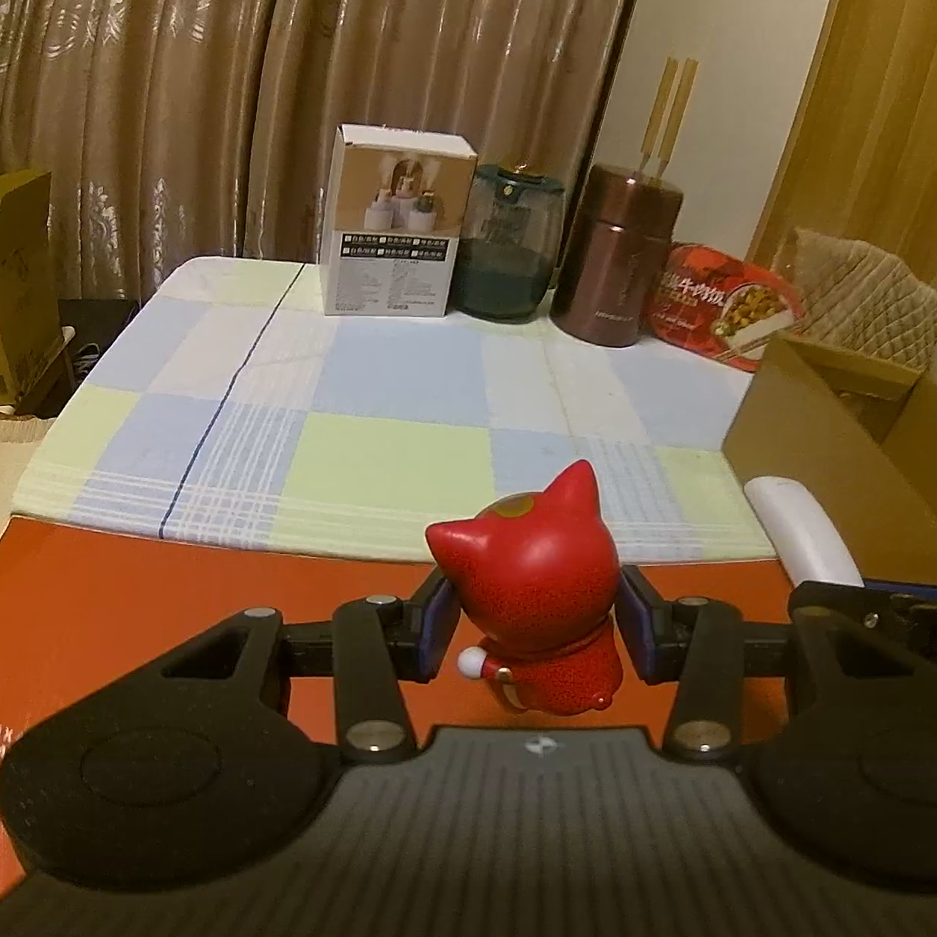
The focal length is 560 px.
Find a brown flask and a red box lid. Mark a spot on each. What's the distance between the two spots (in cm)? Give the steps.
Brown flask: at (623, 251), depth ≈ 57.0 cm
Red box lid: at (145, 602), depth ≈ 24.6 cm
Offset in the image plane ≈ 42.5 cm
Depth offset = 57.0 − 24.6 = 32.4 cm
Distance = √(offset in the image plane² + depth offset²) = √(42.5² + 32.4²) = 53.4 cm
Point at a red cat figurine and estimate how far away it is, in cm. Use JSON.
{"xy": [540, 587], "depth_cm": 12.8}
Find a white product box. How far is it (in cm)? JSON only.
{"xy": [399, 221], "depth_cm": 50.2}
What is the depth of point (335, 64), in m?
1.045
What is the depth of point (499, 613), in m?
0.131
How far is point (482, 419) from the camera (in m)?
0.462
